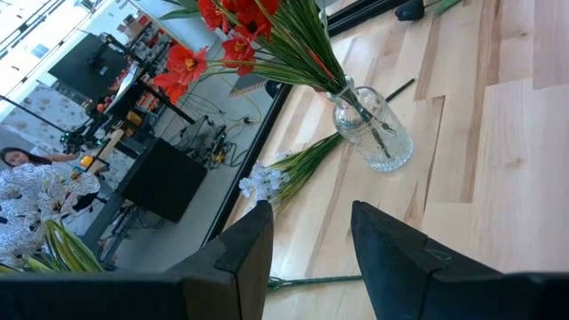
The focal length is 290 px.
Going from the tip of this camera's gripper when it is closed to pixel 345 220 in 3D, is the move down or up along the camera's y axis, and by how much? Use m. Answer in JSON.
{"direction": "down", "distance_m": 0.055}

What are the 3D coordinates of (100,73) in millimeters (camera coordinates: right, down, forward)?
(-1851, -888, 2834)

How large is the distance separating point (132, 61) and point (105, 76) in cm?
31.0

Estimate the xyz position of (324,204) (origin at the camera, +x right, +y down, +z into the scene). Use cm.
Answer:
(5.3, 5.8, 40.8)

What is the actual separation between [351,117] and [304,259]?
191mm

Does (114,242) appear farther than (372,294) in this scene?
Yes

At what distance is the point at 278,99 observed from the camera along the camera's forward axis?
26.41 inches

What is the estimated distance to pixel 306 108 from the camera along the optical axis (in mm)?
587

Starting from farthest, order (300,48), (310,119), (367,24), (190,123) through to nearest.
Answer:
(190,123) → (367,24) → (310,119) → (300,48)

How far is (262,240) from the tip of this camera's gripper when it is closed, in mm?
33

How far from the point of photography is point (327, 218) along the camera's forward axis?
389 mm

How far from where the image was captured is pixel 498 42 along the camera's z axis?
36.2 cm

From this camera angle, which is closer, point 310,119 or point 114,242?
point 310,119

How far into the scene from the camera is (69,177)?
0.749 feet

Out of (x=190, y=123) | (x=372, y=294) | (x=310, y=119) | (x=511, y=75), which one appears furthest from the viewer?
(x=190, y=123)

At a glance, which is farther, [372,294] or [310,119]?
[310,119]

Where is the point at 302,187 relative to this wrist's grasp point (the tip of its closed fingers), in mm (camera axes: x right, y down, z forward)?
(15, 20, 349)

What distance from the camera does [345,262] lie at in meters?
0.33

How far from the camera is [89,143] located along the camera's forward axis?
2.78 m

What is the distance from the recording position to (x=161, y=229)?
2.85 m

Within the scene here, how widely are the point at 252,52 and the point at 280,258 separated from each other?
0.929 ft

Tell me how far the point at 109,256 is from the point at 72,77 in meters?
1.71

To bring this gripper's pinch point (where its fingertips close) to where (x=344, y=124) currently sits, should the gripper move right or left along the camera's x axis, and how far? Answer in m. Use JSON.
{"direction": "right", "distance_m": 0.055}

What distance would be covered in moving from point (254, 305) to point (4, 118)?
180.66 inches

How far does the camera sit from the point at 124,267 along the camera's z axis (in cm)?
291.3

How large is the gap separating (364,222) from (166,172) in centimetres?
276.3

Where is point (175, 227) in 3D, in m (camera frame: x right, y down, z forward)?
(-1.041, 0.601, 2.678)
